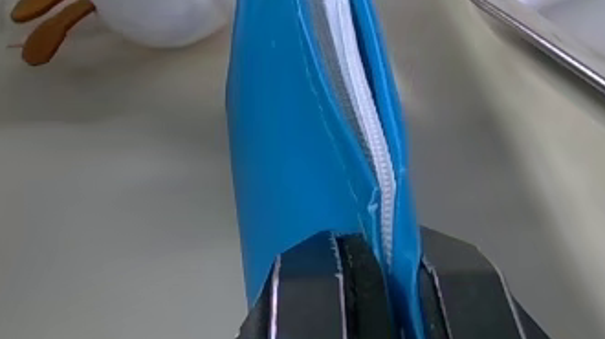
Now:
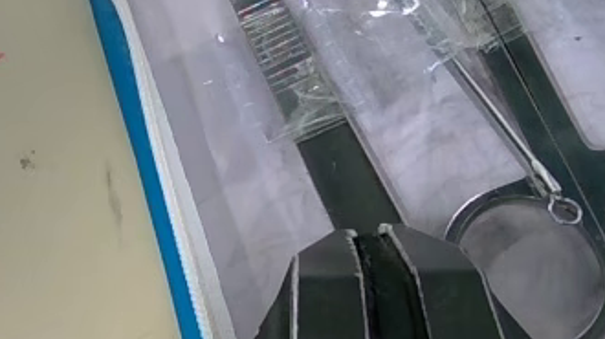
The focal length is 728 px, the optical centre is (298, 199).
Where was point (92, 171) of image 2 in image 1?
out of view
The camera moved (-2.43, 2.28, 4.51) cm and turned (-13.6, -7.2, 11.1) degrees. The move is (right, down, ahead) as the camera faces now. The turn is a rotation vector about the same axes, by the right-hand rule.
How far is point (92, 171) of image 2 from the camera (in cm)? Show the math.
Match in image 1: out of view, so can't triangulate
Depth ≈ 12.9 cm
